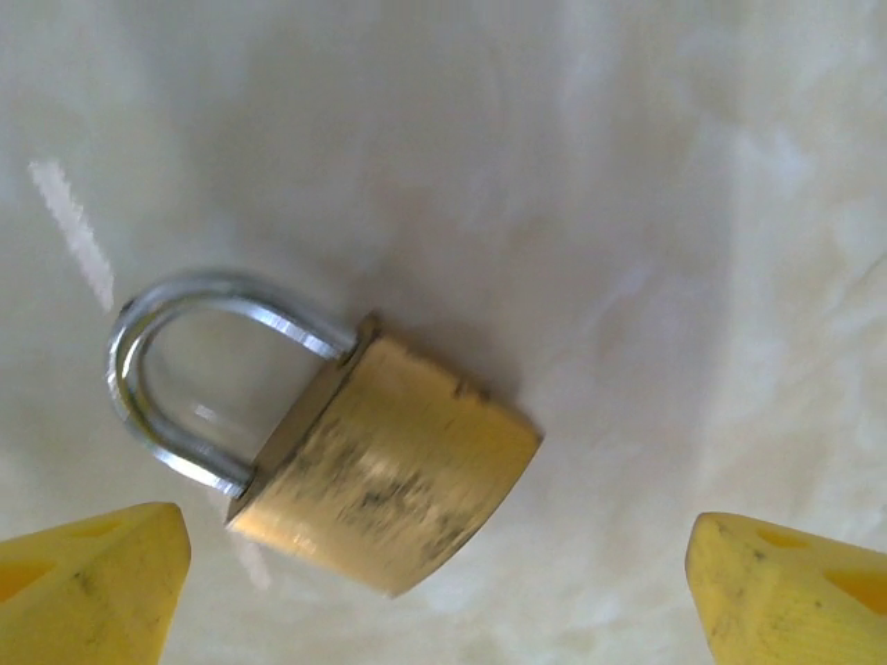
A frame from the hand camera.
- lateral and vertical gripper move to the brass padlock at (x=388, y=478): Left: 9 millimetres; up: 8 millimetres
